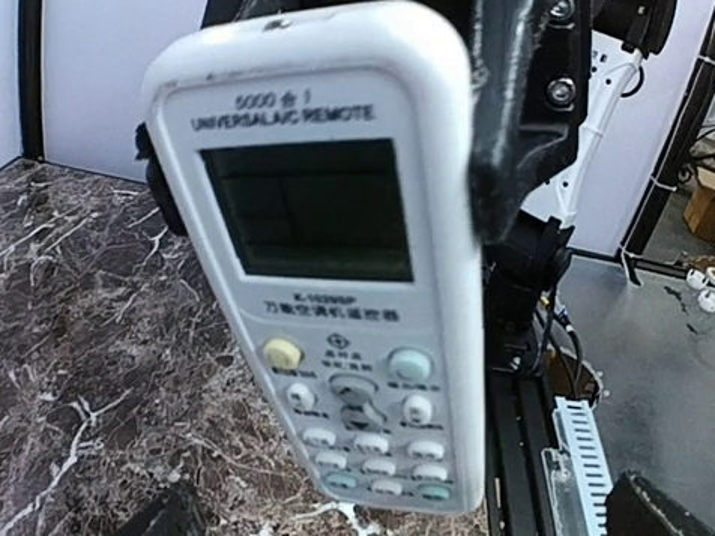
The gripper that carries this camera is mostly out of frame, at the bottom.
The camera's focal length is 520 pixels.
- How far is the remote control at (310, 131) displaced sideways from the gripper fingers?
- 0.014 meters to the left.
